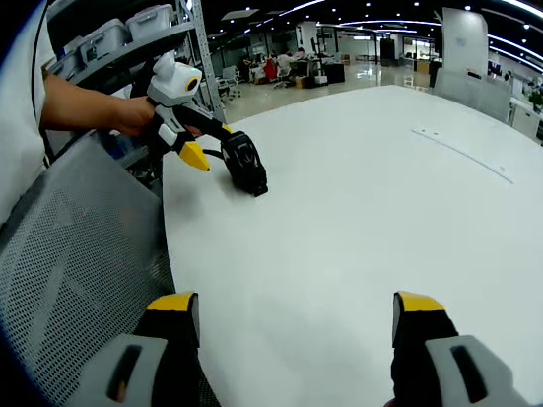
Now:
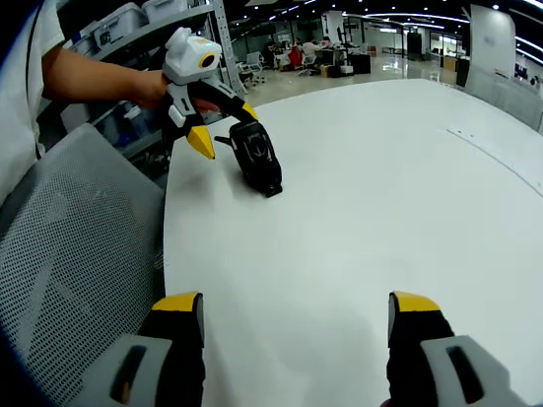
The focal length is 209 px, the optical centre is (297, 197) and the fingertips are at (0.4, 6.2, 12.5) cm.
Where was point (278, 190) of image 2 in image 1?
[264, 190]
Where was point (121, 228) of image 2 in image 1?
[126, 233]
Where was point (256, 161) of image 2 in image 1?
[245, 166]
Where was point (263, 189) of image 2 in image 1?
[251, 190]
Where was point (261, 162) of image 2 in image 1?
[249, 167]
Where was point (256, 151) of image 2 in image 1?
[245, 157]
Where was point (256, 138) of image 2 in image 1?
[245, 147]
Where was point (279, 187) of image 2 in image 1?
[265, 188]
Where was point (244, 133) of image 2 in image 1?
[235, 143]
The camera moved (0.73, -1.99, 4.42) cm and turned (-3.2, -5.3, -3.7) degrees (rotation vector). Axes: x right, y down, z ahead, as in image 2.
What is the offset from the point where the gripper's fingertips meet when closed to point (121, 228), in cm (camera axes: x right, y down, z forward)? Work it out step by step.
Same point in image 1: (126, 233)
Lens distortion: too large to triangulate
Estimated depth ~ 19.4 cm
Right of the camera ~ -22.5 cm
Down from the camera ~ 4.0 cm
Offset = (right, down, depth) - fingertips = (-22.5, 4.0, 19.4) - (0.4, 6.2, 12.5) = (-22.9, -2.2, 6.9) cm
Would the fingertips close on that exact spot? no
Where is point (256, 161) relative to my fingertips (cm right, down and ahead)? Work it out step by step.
Same point in image 1: (245, 166)
Lens distortion: small
Corrected for the turn = (245, 166) rotated by (3.2, 5.3, 3.7) degrees = (267, 152)
Parallax in x = 267 - 256 = 11 px
Pixels from centre = 267 - 297 = -30 px
Depth = (focal length * move right - pixels from centre * move ahead) / parallax = (209 * 0.73 - (-30) * 4.42) / 11 = (152.57 - (-132.6)) / 11 = 285.17 / 11 = 25.9 cm
Right of the camera ~ -5.2 cm
Down from the camera ~ -4.6 cm
Offset = (right, down, depth) - fingertips = (-5.2, -4.6, 25.9) - (0.4, 6.2, 12.5) = (-5.6, -10.8, 13.4) cm
Would the fingertips close on that exact spot? no
